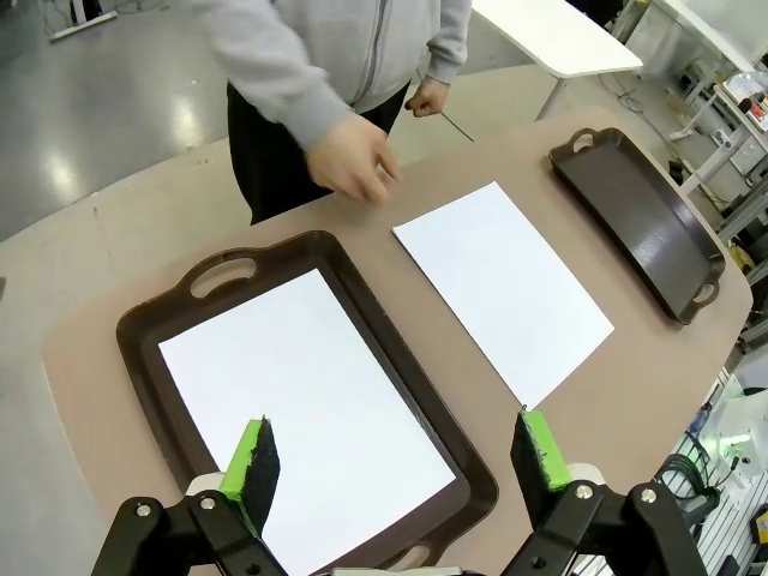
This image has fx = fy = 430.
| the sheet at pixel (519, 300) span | 29.6 centimeters |
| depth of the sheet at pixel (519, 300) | 57.5 centimeters |
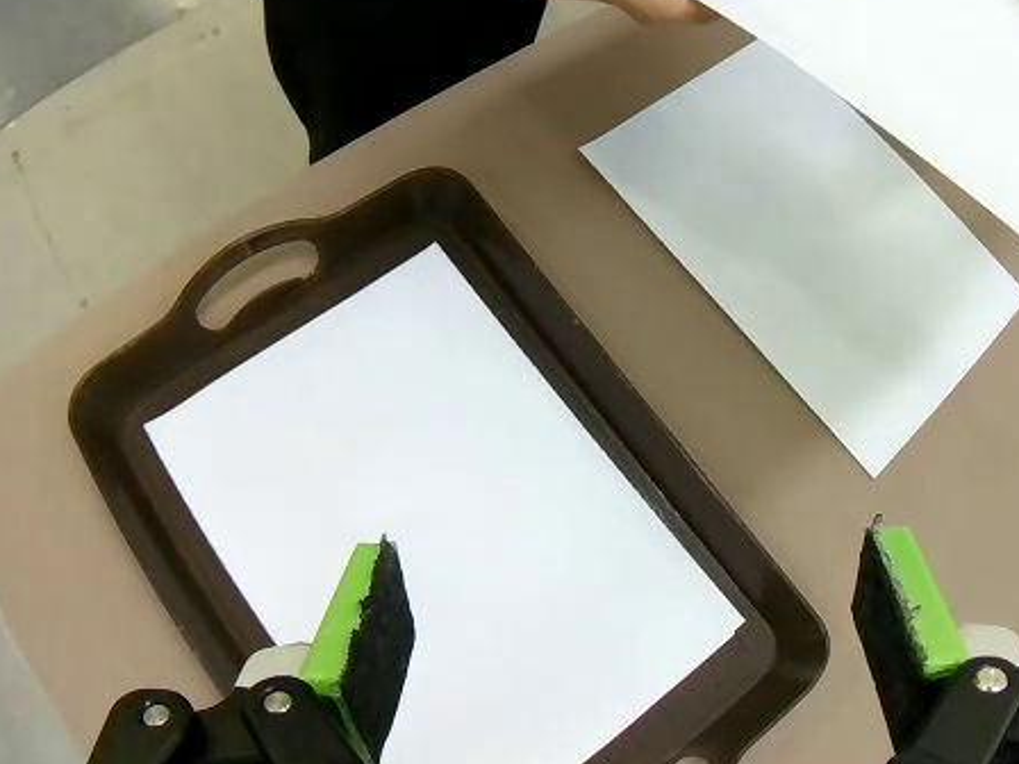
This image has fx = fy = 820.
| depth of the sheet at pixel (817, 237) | 56.9 centimeters |
